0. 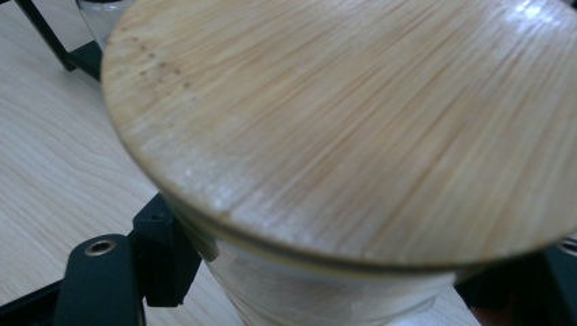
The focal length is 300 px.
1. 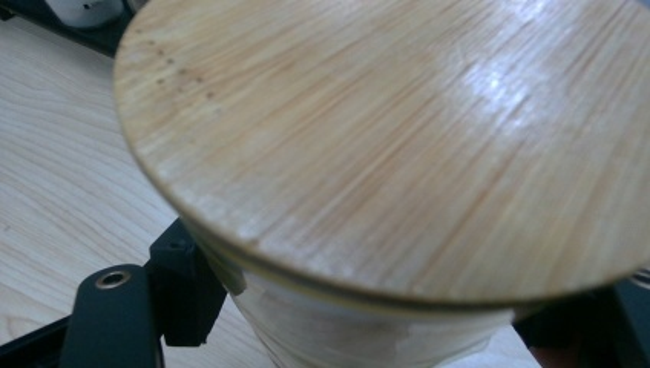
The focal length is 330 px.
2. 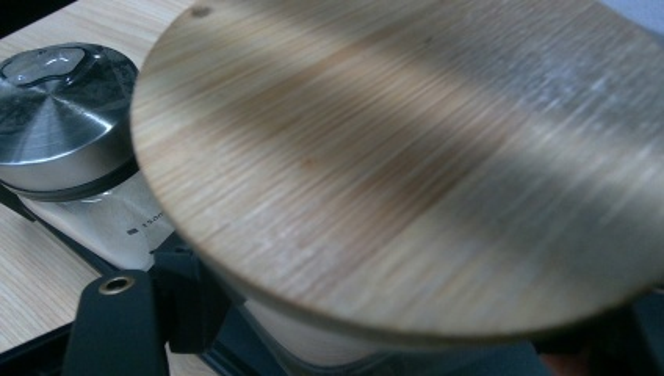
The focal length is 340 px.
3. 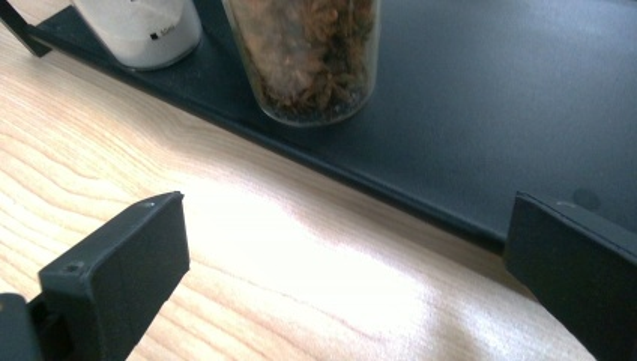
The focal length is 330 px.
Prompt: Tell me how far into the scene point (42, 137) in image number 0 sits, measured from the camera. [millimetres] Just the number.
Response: 263

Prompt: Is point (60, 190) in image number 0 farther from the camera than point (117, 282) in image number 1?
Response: Yes

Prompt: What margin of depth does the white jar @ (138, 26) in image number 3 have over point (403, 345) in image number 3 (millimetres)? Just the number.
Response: 55

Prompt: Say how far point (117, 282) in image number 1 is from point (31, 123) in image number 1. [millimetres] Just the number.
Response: 254

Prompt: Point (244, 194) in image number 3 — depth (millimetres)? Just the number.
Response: 154

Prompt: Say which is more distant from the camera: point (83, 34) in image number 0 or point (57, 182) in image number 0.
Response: point (83, 34) in image number 0

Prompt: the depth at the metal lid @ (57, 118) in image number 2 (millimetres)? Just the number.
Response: 103

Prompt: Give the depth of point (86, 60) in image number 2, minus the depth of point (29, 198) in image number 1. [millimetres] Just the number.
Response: -95

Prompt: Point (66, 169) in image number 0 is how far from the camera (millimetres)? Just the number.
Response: 245

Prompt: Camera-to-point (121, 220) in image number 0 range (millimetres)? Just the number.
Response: 221

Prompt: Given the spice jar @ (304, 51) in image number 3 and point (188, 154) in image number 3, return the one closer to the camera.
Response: spice jar @ (304, 51) in image number 3

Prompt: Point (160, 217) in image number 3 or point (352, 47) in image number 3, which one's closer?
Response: point (160, 217) in image number 3

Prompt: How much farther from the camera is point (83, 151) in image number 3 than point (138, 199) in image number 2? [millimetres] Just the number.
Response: 52

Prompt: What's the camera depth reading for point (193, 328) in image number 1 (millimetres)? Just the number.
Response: 81

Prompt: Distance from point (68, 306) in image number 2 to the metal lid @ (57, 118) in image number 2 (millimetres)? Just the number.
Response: 133

